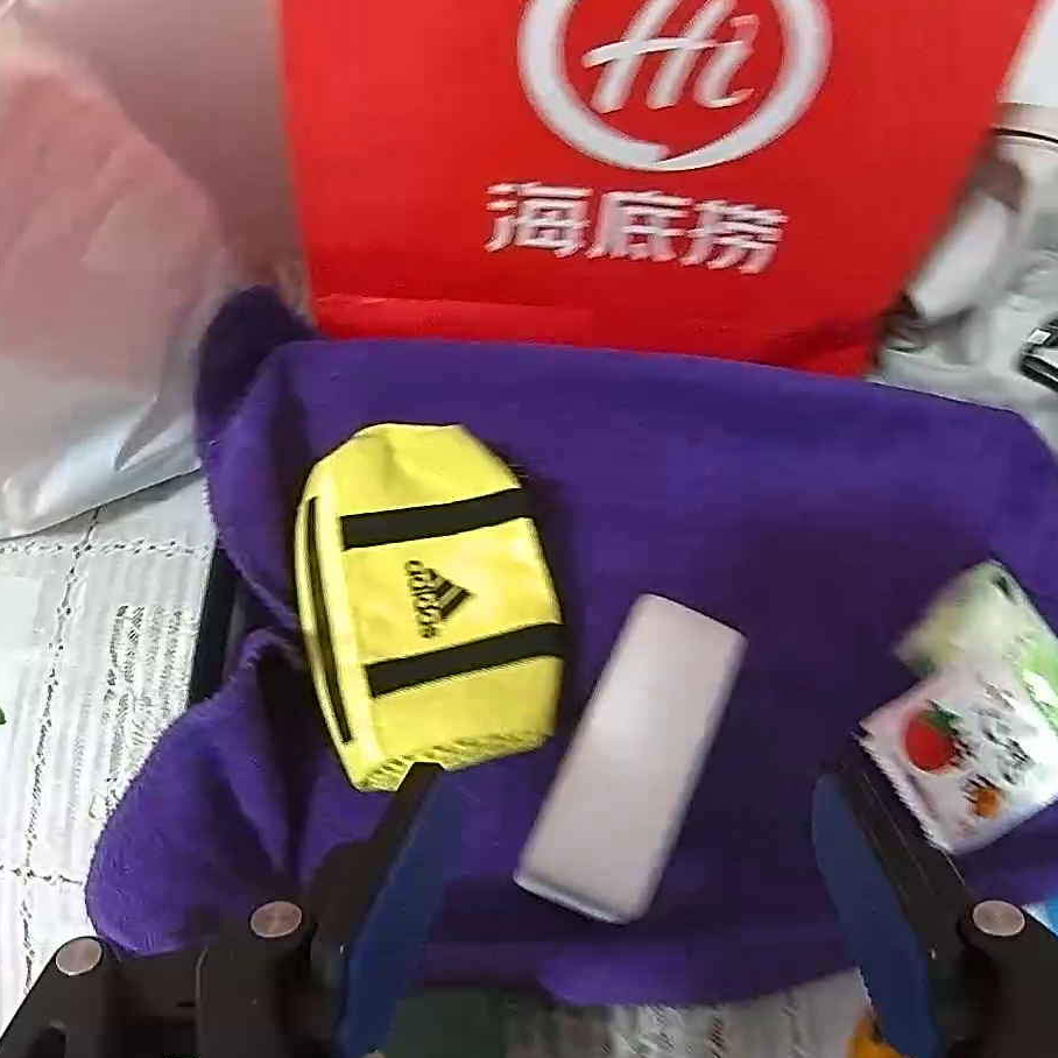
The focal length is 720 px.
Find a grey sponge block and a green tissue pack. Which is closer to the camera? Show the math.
Grey sponge block: at (632, 759), depth ≈ 16.7 cm
Green tissue pack: at (1010, 635), depth ≈ 24.0 cm
Depths: 16.7 < 24.0
Answer: grey sponge block
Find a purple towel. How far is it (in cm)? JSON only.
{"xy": [764, 509], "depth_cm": 27.5}
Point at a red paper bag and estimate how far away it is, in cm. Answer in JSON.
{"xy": [648, 77], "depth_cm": 16.5}
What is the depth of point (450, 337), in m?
0.245
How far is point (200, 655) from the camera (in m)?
0.173
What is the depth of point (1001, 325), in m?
0.277
